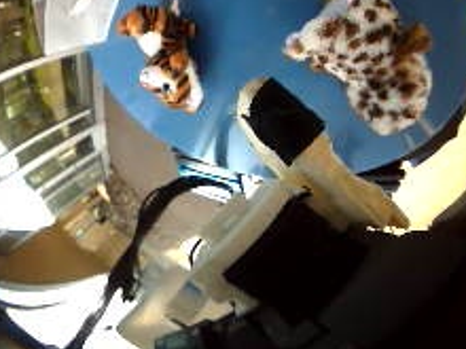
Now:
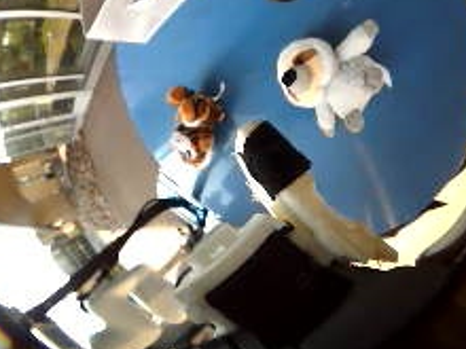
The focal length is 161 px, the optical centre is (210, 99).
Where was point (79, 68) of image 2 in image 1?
[83, 105]
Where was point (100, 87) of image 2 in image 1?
[109, 115]
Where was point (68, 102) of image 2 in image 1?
[88, 141]
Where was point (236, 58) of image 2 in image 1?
out of view
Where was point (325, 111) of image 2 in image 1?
out of view
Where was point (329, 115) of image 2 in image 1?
out of view
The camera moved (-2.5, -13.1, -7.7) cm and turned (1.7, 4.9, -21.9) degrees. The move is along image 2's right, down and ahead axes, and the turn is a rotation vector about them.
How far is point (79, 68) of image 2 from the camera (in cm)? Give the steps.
Match in image 1: (83, 105)
Lens distortion: too large to triangulate
Estimated depth ≈ 194.8 cm
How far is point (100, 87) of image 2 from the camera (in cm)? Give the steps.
Match in image 1: (109, 115)
Lens distortion: too large to triangulate
Estimated depth ≈ 219.0 cm
